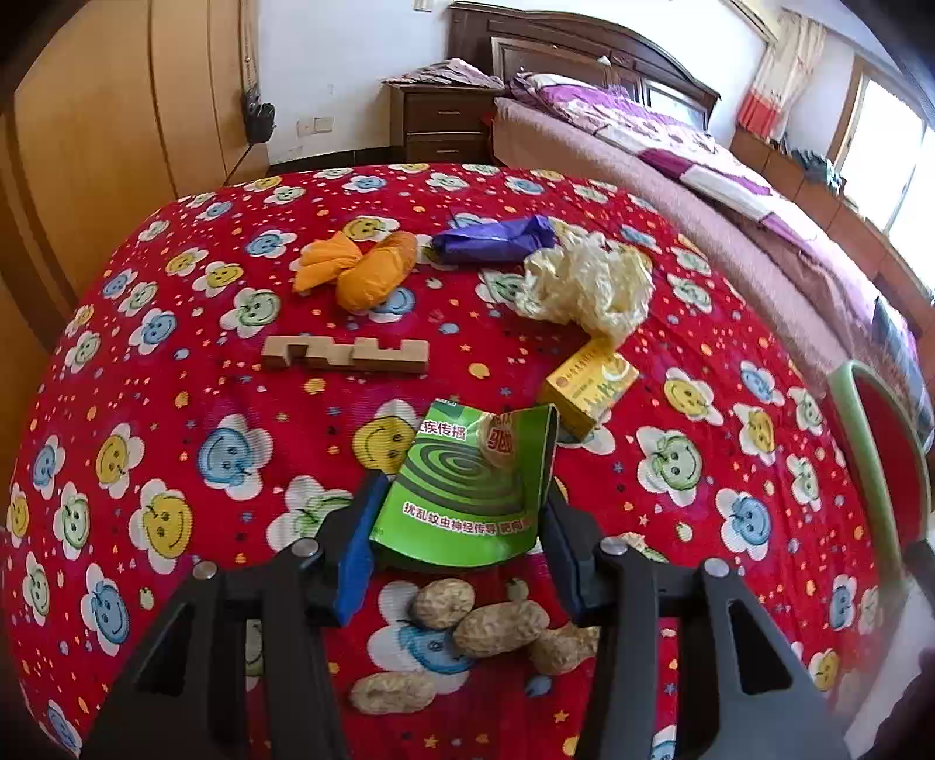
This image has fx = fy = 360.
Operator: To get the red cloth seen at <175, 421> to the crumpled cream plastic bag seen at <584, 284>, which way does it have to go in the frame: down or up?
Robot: up
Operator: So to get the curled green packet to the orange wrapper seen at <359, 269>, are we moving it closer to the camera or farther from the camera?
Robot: farther
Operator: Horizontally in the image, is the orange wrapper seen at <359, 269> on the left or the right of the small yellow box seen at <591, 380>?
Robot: left
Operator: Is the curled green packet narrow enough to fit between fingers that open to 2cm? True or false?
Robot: False
